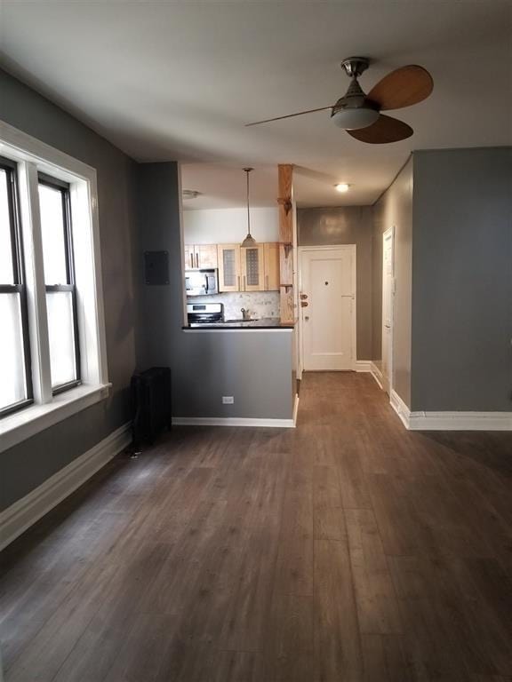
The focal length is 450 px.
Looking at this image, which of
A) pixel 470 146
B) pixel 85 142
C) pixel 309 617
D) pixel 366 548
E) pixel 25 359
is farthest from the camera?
pixel 470 146

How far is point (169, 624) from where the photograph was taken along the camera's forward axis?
1821mm

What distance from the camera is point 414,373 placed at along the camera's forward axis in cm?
424

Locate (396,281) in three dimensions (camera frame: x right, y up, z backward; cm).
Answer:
(155, 66, -489)

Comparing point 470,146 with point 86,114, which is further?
point 470,146

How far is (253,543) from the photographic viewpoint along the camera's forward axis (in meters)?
2.40

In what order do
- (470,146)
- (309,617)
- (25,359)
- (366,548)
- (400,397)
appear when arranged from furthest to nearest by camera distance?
(400,397) → (470,146) → (25,359) → (366,548) → (309,617)

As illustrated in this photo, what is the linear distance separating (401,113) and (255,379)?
258 cm

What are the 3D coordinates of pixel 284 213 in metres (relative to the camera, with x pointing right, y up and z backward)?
(0.27, 1.25, -4.36)

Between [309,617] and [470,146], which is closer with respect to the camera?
[309,617]

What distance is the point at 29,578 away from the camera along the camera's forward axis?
7.00 ft

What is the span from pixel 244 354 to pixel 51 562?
2.54m

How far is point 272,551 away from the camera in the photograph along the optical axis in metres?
2.31

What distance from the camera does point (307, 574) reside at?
2133mm

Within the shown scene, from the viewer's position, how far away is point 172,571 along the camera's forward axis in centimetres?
216

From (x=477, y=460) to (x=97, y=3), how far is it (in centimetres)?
375

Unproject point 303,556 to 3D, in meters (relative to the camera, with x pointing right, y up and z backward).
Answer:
(0.24, -1.10, -2.27)

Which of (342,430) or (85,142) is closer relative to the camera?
(85,142)

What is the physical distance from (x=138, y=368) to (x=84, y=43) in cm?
278

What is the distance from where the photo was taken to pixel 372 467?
339 cm

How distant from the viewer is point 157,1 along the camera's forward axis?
1.92 metres

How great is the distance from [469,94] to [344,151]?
126cm

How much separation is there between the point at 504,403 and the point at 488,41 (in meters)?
3.08
